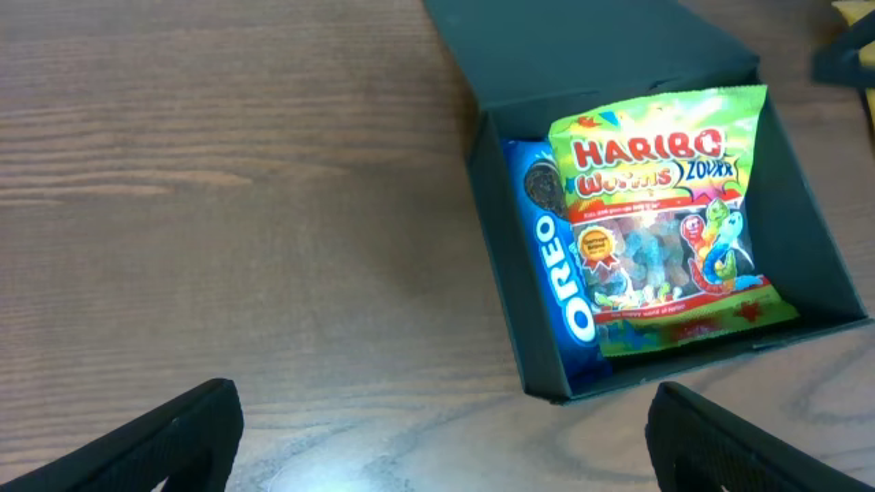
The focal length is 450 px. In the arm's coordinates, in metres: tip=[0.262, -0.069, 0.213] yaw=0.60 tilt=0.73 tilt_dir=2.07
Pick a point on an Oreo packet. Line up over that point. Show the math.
Oreo packet: at (554, 258)
Going straight down, the gripper lands at: (410, 380)
Gap right in the picture ~ 0.092 m
Gap up in the picture ~ 0.079 m
Picture right, in the arm's axes = (cos(yaw), sin(yaw)) = (cos(0.60), sin(0.60)) = (0.825, 0.565)
Picture up, in the arm's axes = (-sin(yaw), cos(yaw)) = (-0.565, 0.825)
Move = gap right * picture right + gap up * picture up = 0.092 * (0.825, 0.565) + 0.079 * (-0.565, 0.825) = (0.031, 0.117) m
New position = tip + move = (0.262, -0.069) + (0.031, 0.117) = (0.293, 0.048) m
Length of the move = sqrt(0.031**2 + 0.117**2) = 0.121 m
Already lined up (within 0.02 m)? 0.121 >= 0.02, so no
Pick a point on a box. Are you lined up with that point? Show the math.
Box: at (557, 56)
Going straight down, the gripper lands at: (410, 380)
Gap right in the picture ~ 0.097 m
Gap up in the picture ~ 0.223 m
Picture right, in the arm's axes = (cos(yaw), sin(yaw)) = (cos(0.60), sin(0.60)) = (0.825, 0.565)
Picture up, in the arm's axes = (-sin(yaw), cos(yaw)) = (-0.565, 0.825)
Move = gap right * picture right + gap up * picture up = 0.097 * (0.825, 0.565) + 0.223 * (-0.565, 0.825) = (-0.046, 0.239) m
New position = tip + move = (0.262, -0.069) + (-0.046, 0.239) = (0.216, 0.170) m
Length of the move = sqrt((-0.046)**2 + 0.239**2) = 0.243 m
Lined up (within 0.02 m)? 0.243 >= 0.02, so no
